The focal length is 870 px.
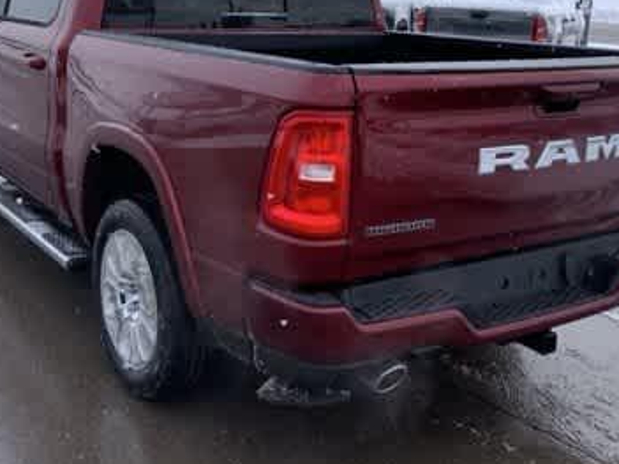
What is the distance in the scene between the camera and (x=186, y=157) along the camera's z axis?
3062 mm

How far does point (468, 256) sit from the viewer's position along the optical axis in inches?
120

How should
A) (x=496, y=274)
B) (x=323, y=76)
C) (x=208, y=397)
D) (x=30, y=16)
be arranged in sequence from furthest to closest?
(x=30, y=16) > (x=208, y=397) > (x=496, y=274) > (x=323, y=76)

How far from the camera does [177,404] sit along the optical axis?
365cm

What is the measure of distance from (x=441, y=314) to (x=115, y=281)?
1.59m

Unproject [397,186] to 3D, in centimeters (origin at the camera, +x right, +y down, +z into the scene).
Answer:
(27, -14, 272)

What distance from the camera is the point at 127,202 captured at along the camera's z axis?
3.59 metres

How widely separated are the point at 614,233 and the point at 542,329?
2.11ft

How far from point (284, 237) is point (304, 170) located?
22 centimetres

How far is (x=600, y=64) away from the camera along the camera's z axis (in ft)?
10.5

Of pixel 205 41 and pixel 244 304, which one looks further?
pixel 205 41

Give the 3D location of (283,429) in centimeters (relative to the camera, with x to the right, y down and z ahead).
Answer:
(-11, 79, 357)

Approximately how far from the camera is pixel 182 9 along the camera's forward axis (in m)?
4.30

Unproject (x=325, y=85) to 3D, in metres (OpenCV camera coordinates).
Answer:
(0.05, -0.43, 2.55)

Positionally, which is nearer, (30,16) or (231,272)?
(231,272)

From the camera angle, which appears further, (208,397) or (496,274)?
(208,397)

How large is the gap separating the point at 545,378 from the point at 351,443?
41.5 inches

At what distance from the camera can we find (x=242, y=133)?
279 centimetres

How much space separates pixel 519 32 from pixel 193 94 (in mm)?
9565

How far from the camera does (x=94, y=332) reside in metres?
4.37

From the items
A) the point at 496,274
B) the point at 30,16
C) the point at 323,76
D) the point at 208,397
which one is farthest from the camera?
the point at 30,16

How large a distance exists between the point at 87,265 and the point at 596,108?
245 centimetres

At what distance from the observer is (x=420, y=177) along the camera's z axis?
9.07 ft
